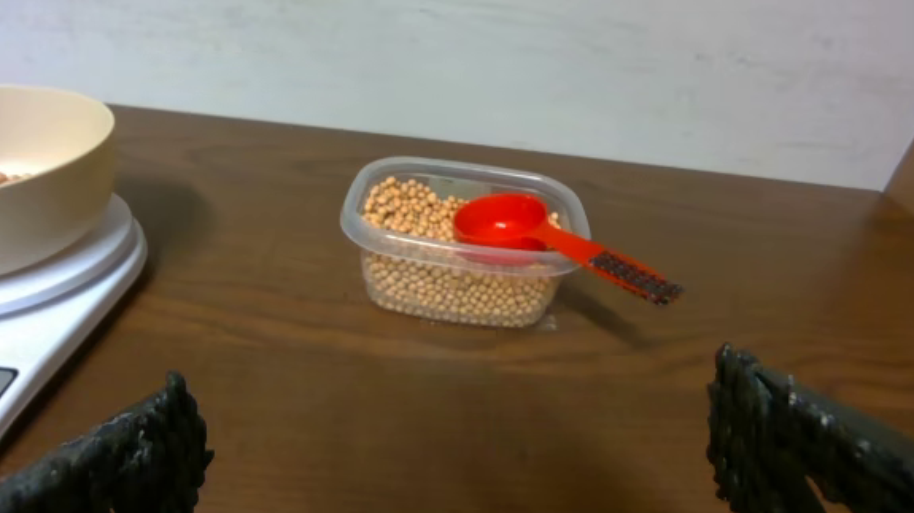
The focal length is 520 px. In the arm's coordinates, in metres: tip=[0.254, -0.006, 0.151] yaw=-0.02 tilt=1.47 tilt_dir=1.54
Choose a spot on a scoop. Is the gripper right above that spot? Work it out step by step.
Scoop: at (503, 219)
Where the gripper would land: below the picture
Offset right in the picture ≈ 0.050 m
Offset up in the picture ≈ 0.236 m
Picture right, in the arm's axes = (cos(yaw), sin(yaw)) = (cos(-0.02), sin(-0.02)) = (1.000, -0.020)
Picture up, in the arm's axes = (-sin(yaw), cos(yaw)) = (0.020, 1.000)
Move = offset right · picture right + offset up · picture up = 0.050 · (1.000, -0.020) + 0.236 · (0.020, 1.000) = (0.055, 0.235) m
Goal = tip + move = (0.254, -0.006) + (0.055, 0.235) = (0.309, 0.229) m
Distance to move = √(0.055² + 0.235²) = 0.241 m
Lined up (within 0.02 m)? 0.241 ≥ 0.02, so no
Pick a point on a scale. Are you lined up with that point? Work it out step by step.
Scale: at (16, 320)
Where the gripper would land: below the picture
Offset right in the picture ≈ -0.220 m
Offset up in the picture ≈ 0.153 m
Picture right, in the arm's axes = (cos(yaw), sin(yaw)) = (cos(-0.02), sin(-0.02)) = (1.000, -0.020)
Picture up, in the arm's axes = (-sin(yaw), cos(yaw)) = (0.020, 1.000)
Move = offset right · picture right + offset up · picture up = -0.220 · (1.000, -0.020) + 0.153 · (0.020, 1.000) = (-0.217, 0.157) m
Goal = tip + move = (0.254, -0.006) + (-0.217, 0.157) = (0.037, 0.151) m
Distance to move = √((-0.217)² + 0.157²) = 0.268 m
Lined up (within 0.02 m)? 0.268 ≥ 0.02, so no
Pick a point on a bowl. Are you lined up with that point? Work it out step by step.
Bowl: at (16, 131)
Where the gripper would land: below the picture
Offset right in the picture ≈ -0.287 m
Offset up in the picture ≈ 0.274 m
Picture right, in the arm's axes = (cos(yaw), sin(yaw)) = (cos(-0.02), sin(-0.02)) = (1.000, -0.020)
Picture up, in the arm's axes = (-sin(yaw), cos(yaw)) = (0.020, 1.000)
Move = offset right · picture right + offset up · picture up = -0.287 · (1.000, -0.020) + 0.274 · (0.020, 1.000) = (-0.282, 0.280) m
Goal = tip + move = (0.254, -0.006) + (-0.282, 0.280) = (-0.028, 0.274) m
Distance to move = √((-0.282)² + 0.280²) = 0.397 m
Lined up (within 0.02 m)? 0.397 ≥ 0.02, so no
